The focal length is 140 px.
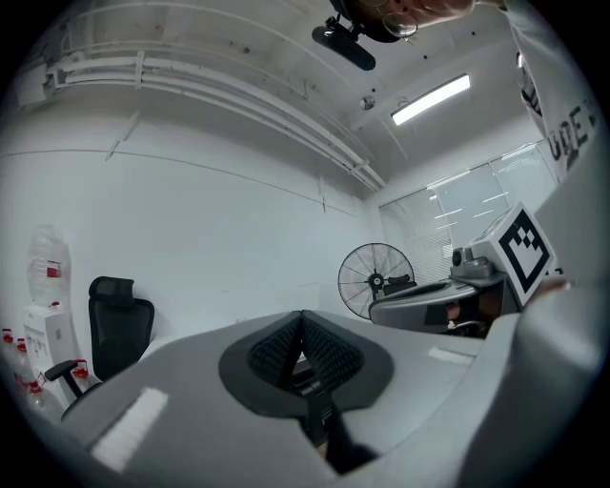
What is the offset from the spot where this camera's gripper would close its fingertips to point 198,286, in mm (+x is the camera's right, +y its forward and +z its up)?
(-747, 746, -261)

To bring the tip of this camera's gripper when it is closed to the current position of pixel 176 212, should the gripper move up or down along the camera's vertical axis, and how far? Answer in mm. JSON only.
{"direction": "up", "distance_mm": 274}

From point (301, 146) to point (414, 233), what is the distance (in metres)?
2.389

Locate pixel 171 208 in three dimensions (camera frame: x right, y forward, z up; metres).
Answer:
(-0.986, 0.829, 0.248)

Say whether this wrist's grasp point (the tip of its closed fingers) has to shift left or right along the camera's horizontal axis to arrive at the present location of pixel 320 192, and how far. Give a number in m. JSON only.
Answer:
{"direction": "right", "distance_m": 0.230}

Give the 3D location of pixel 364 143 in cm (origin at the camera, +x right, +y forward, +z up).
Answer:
(124.0, 249.1, 202.0)

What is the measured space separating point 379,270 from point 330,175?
5.629 ft

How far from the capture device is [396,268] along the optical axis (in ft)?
4.345

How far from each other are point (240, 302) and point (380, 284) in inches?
51.44

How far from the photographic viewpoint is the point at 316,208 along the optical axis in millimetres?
1851

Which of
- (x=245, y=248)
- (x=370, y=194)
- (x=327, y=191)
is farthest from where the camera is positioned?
(x=370, y=194)

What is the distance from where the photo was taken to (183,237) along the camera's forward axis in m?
0.858

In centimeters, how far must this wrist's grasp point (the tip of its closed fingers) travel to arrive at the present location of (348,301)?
142.6

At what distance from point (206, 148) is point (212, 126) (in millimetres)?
370

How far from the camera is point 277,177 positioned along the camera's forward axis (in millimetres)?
1566

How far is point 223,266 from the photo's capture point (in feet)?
3.288

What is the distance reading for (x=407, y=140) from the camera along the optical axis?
2.217 m

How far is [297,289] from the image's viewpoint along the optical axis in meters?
1.366

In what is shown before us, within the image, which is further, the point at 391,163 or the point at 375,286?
the point at 391,163

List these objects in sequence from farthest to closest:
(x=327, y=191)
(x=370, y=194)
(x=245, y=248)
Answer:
(x=370, y=194), (x=327, y=191), (x=245, y=248)

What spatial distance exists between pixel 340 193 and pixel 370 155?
53.69 inches

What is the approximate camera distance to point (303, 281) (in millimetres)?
1434

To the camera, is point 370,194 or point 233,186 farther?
point 370,194

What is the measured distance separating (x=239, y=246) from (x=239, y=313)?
0.529 m

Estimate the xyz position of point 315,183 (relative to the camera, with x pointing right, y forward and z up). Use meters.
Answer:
(0.171, 1.983, 0.840)

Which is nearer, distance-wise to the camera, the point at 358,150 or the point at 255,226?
the point at 255,226

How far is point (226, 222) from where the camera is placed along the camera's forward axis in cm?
109.3
